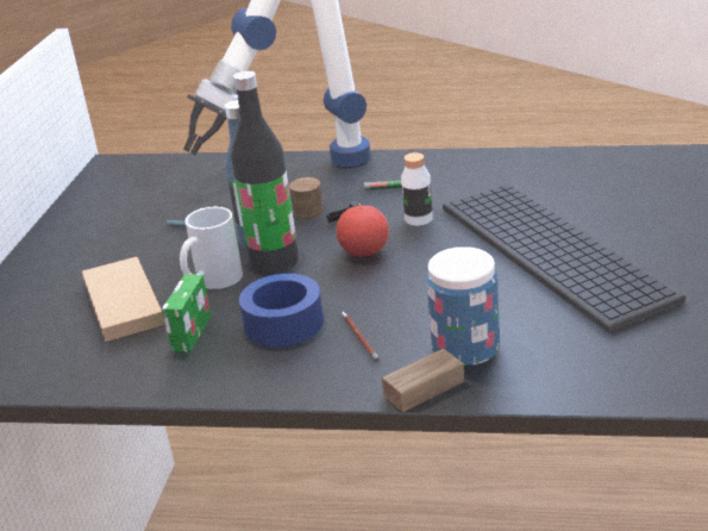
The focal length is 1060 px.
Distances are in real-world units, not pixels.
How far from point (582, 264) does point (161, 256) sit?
2.156ft

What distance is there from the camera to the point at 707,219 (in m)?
1.623

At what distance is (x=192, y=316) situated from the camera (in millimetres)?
1456

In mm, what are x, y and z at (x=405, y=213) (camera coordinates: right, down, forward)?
(82, -83, 1705)

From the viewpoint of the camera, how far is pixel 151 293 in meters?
1.553

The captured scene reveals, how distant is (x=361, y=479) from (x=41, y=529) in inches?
29.71

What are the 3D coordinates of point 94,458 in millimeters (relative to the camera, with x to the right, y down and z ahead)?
(-497, 371, 2064)

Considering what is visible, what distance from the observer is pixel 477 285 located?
1.300 m

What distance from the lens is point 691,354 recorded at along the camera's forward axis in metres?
1.333

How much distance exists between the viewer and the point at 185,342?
144.7 centimetres

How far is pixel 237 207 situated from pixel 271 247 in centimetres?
10.6

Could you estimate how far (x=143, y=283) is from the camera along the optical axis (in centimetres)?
157.9

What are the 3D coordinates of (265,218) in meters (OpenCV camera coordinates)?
(-0.129, -0.069, 1.567)

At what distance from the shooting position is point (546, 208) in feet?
5.495

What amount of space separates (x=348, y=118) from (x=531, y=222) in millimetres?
409

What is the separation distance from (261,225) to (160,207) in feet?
1.109

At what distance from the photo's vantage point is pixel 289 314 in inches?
55.93

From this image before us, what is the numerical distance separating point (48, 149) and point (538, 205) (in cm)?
85.8
